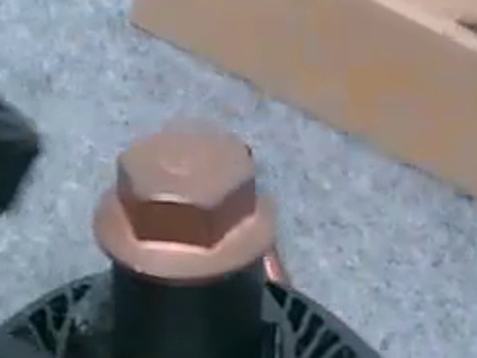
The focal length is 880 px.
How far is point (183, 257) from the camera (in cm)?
9.6
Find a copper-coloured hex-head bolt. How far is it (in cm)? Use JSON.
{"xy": [187, 218], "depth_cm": 9.4}
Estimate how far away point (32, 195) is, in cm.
29.9
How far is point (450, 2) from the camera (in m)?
0.45
